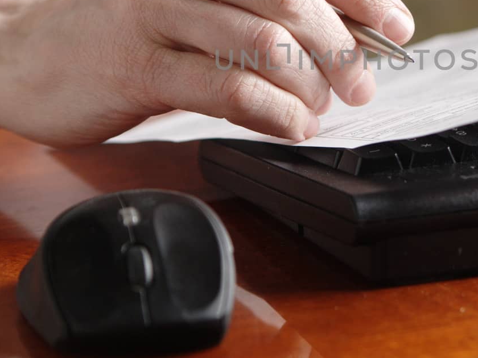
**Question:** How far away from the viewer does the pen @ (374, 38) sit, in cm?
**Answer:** 46.2 centimeters

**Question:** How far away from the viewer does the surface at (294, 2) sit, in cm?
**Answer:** 45.6 centimeters

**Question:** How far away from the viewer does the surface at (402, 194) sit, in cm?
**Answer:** 38.5 centimeters

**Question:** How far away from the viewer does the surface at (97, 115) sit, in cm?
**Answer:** 51.1 centimeters

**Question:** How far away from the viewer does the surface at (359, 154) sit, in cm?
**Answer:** 40.9 centimeters

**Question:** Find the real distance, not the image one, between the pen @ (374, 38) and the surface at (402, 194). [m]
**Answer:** 0.092 meters

